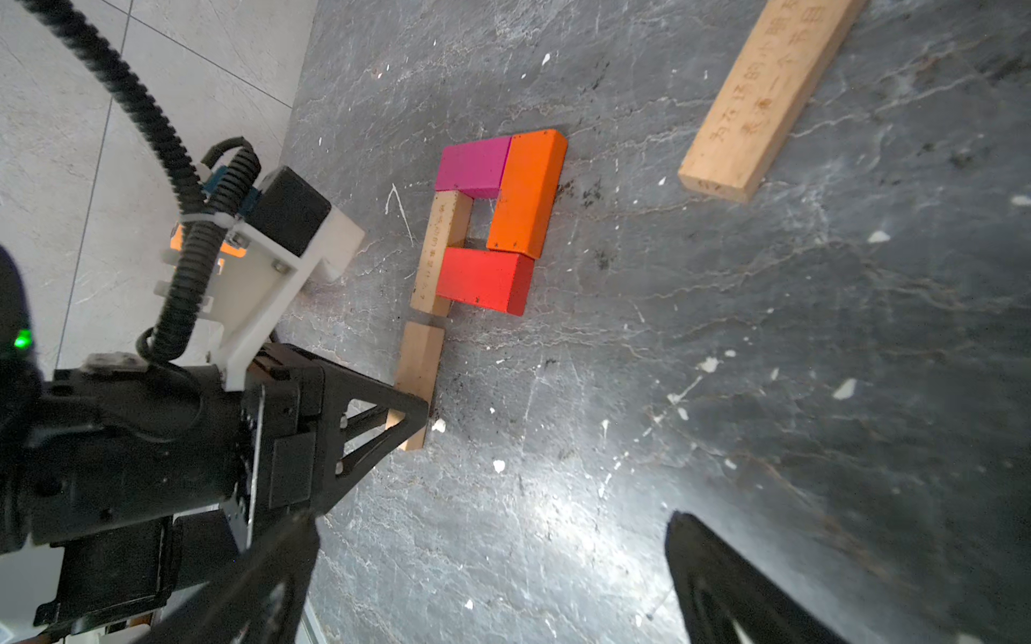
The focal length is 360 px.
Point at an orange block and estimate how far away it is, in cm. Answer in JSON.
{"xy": [527, 192], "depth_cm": 19.2}
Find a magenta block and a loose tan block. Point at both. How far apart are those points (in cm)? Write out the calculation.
Magenta block: at (473, 168), depth ≈ 22.3 cm
Loose tan block: at (770, 95), depth ≈ 12.5 cm
Difference across the image ≈ 11.0 cm
Depth difference = 22.3 - 12.5 = 9.8 cm
Distance = sqrt(difference across the image^2 + depth difference^2) = sqrt(11.0^2 + 9.8^2) = 14.7 cm
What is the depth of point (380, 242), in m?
0.314
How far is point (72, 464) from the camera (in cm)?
12.0
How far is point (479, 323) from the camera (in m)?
0.223
